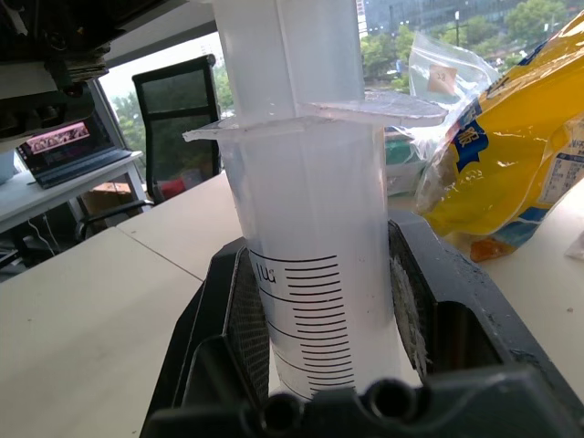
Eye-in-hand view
How far into the scene is the surface at (x=383, y=207), counting from the camera (centimetres)? A rough figure will do.
It's 8cm away.

Give the depth of the surface at (x=376, y=172) relative to the camera. (in centimetres) A rough figure will do.
Approximately 8cm.

Need depth of the surface at (x=468, y=89) from the camera. (in centimetres) A rough figure will do.
Roughly 31cm from the viewpoint.

quick q: the surface at (x=316, y=134) farther from cam than the surface at (x=166, y=250)?
No.

Is the surface at (x=160, y=209) nearer the camera than the surface at (x=123, y=175) is?
Yes.

